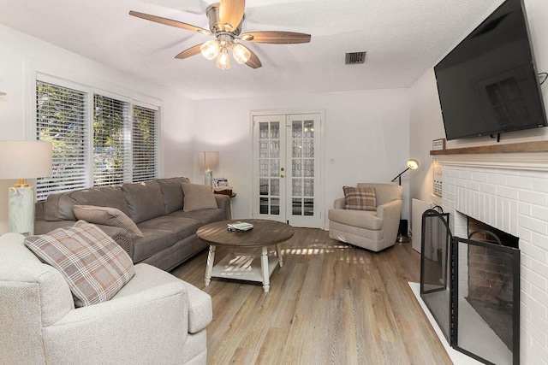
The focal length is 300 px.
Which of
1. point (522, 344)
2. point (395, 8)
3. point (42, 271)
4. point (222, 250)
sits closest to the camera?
point (42, 271)

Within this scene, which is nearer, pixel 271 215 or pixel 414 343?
pixel 414 343

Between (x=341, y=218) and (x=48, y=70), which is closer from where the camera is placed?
(x=48, y=70)

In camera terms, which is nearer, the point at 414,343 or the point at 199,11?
the point at 414,343

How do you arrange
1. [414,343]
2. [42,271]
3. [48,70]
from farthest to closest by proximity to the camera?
[48,70]
[414,343]
[42,271]

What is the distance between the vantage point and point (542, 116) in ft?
5.63

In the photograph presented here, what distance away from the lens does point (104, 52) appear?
10.7 ft

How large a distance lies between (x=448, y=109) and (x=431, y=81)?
1.27 m

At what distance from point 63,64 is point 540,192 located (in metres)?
4.12

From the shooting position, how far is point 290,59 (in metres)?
3.45

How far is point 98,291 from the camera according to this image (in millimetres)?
1481

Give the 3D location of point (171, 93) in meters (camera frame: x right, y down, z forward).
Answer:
(-1.70, -1.48, 5.05)

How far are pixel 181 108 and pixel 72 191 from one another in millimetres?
2741

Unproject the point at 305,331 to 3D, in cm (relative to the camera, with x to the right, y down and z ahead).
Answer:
(22, 104, 212)

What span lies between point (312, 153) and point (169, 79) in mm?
2561

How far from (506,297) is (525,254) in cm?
34

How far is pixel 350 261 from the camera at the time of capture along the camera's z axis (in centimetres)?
355

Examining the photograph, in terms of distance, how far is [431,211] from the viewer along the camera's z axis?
8.13ft

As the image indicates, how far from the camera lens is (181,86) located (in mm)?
4758

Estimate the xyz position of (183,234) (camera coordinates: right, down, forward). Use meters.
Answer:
(-1.00, 0.58, 3.34)

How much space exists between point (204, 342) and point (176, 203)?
9.65 feet

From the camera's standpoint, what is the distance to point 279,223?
3.39 m

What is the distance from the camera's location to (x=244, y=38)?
2.13 m
